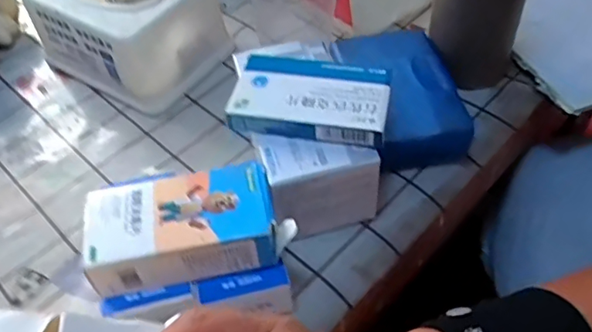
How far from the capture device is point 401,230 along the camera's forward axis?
1.237 feet

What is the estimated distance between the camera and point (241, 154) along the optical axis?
408 millimetres

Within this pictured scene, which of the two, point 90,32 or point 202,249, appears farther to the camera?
point 90,32

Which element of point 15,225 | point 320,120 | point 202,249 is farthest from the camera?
point 15,225

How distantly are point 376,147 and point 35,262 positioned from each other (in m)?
0.25

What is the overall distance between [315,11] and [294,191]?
253 millimetres

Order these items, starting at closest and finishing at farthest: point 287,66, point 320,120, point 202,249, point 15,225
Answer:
point 202,249 → point 320,120 → point 287,66 → point 15,225

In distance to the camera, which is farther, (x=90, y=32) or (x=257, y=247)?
(x=90, y=32)

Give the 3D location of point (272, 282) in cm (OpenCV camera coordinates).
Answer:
(-1.4, 6.9, 31.7)

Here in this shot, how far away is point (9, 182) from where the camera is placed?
430 mm

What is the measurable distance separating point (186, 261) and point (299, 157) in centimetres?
9.2

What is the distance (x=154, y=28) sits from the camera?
0.42 m

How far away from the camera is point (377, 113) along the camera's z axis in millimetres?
331

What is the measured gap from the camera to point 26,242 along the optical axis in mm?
392

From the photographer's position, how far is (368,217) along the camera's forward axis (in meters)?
0.38

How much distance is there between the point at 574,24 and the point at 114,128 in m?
0.43

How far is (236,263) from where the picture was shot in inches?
12.27

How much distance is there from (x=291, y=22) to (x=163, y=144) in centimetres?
19.3

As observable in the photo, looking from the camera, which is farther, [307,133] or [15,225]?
[15,225]

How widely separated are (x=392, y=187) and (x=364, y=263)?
2.68 inches

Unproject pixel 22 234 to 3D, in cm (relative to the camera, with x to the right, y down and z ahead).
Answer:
(-20.2, 5.0, 39.7)

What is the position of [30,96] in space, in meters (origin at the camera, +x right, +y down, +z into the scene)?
(-0.247, -0.065, 0.501)

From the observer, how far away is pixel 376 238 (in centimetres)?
37.4
